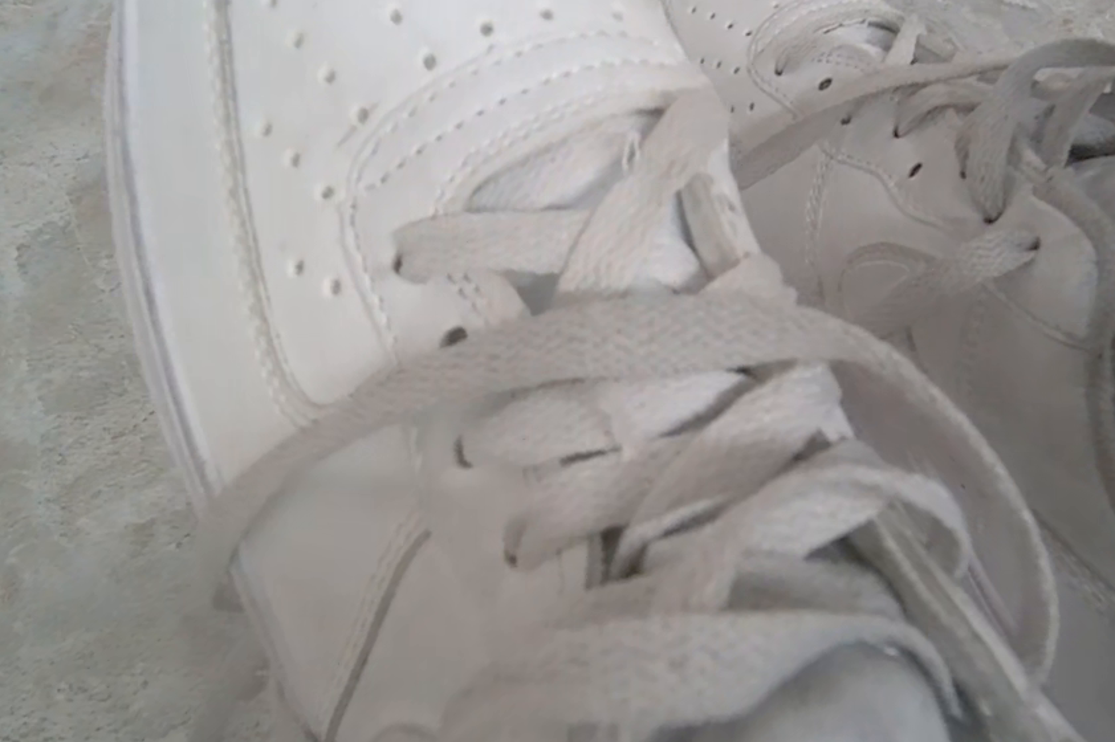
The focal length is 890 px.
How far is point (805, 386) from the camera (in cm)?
10.2
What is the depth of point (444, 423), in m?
0.109
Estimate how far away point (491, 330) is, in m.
0.108
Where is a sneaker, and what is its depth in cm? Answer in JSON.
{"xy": [556, 525], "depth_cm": 9.9}
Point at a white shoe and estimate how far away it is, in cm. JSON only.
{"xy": [1006, 211], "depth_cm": 17.0}
